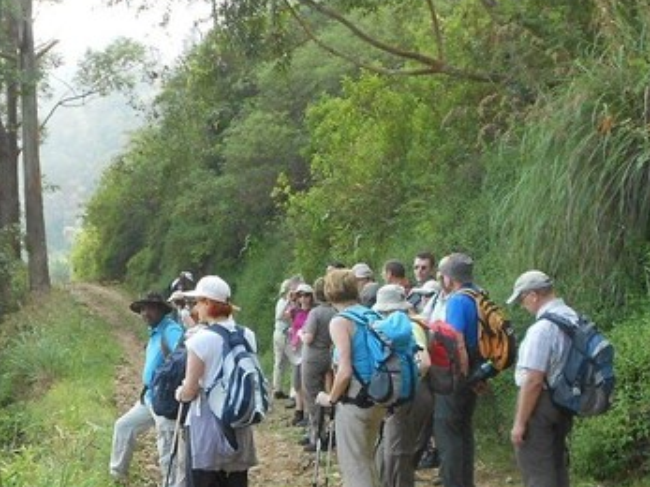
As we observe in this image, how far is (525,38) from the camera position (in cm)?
1124

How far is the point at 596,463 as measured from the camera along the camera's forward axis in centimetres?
796

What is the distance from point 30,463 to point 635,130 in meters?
5.12

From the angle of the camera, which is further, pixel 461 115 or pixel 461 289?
pixel 461 115

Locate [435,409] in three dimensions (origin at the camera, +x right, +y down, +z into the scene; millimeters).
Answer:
(856, 1284, 8092)

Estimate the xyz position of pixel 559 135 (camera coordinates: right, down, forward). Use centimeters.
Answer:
(192, -87, 885)

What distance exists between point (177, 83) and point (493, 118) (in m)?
21.6

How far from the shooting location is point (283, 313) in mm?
12971

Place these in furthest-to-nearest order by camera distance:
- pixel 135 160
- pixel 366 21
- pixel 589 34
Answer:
pixel 135 160 → pixel 366 21 → pixel 589 34

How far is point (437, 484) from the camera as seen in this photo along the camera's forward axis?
9078mm

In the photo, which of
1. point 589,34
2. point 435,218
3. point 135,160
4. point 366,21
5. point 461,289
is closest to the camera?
point 461,289

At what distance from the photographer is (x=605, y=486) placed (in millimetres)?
7802

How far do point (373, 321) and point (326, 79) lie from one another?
57.1 feet

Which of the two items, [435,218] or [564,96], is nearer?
[564,96]

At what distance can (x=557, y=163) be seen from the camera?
28.6 feet

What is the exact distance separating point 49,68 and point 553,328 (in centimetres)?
2569

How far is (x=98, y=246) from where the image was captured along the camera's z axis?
41254 millimetres

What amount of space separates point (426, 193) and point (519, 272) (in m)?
4.85

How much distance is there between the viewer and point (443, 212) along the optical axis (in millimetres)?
13059

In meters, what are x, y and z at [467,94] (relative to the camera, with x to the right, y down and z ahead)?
(1.66, -1.73, 12.67)

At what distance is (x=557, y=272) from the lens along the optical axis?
8.94 meters

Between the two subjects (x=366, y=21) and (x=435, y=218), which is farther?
(x=366, y=21)

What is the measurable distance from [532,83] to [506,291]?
2.20 meters
